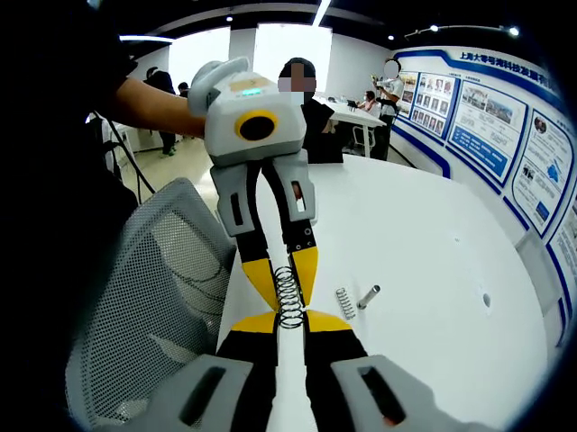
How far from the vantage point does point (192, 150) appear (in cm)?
269.6

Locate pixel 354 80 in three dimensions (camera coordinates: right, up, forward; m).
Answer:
(1.463, 3.316, 3.342)

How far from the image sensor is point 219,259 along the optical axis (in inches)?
12.61

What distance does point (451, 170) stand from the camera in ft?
6.360

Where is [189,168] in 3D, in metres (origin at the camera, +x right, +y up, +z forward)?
(-1.365, 0.720, 2.210)

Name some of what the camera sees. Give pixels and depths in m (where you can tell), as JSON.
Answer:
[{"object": "pin", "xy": [369, 298], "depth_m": 0.248}, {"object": "mesh chair", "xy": [154, 298]}, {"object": "spring", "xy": [288, 295], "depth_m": 0.138}]

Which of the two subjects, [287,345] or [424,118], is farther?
[424,118]

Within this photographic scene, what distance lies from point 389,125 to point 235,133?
2648 millimetres

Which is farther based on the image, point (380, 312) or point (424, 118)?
point (424, 118)

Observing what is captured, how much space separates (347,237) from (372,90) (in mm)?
4761

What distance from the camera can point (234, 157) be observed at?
5.40 inches

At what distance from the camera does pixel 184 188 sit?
9.76 inches

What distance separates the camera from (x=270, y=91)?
3.72 inches

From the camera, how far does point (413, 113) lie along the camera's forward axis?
104.20 inches

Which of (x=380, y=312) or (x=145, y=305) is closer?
(x=145, y=305)

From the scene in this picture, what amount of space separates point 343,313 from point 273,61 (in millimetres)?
4782

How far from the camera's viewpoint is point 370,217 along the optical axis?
44.6 centimetres

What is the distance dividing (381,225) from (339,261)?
171mm
